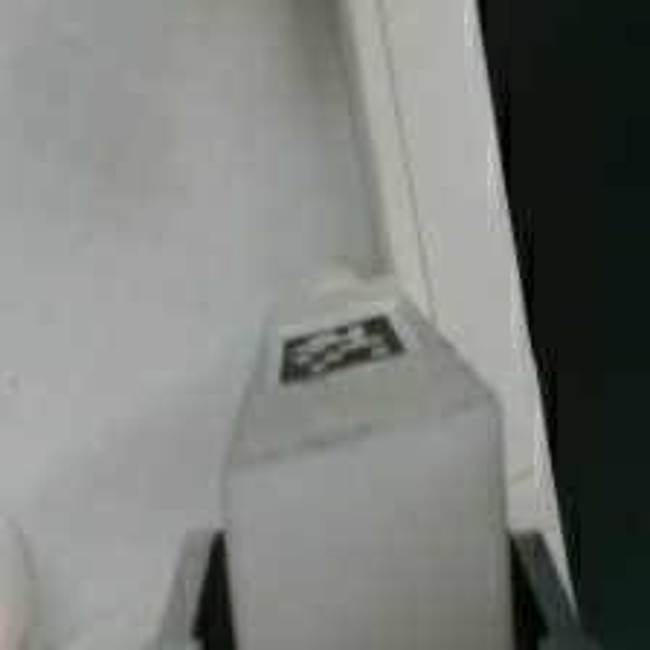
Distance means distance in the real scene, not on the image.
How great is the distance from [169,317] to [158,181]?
0.077 ft

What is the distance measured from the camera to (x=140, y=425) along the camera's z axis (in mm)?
147

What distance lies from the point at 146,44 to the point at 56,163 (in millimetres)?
34

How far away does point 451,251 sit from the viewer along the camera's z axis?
0.11 meters

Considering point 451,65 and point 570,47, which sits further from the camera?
point 570,47

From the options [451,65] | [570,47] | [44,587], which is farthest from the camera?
[44,587]

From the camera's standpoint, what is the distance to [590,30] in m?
0.13

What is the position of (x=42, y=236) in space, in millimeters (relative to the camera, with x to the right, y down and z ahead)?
(-88, -14, 141)

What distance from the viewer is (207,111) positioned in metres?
0.14

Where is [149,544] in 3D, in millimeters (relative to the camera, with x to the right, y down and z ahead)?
(-59, 41, 151)

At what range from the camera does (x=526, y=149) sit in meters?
0.14

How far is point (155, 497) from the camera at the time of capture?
0.15 metres

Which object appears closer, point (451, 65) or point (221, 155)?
point (451, 65)

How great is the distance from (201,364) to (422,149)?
0.254 feet

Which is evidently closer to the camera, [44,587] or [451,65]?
[451,65]

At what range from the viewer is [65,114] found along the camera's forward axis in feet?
0.45

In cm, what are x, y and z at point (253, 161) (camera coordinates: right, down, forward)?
(-2.3, -2.7, 13.7)

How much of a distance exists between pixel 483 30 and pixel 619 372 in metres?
0.07

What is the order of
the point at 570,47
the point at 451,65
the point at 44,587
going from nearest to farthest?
the point at 451,65
the point at 570,47
the point at 44,587

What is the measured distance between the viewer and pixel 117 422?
0.481ft

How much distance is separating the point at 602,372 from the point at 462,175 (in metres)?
0.07

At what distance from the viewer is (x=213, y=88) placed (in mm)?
135

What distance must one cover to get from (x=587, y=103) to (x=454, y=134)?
2.06 inches
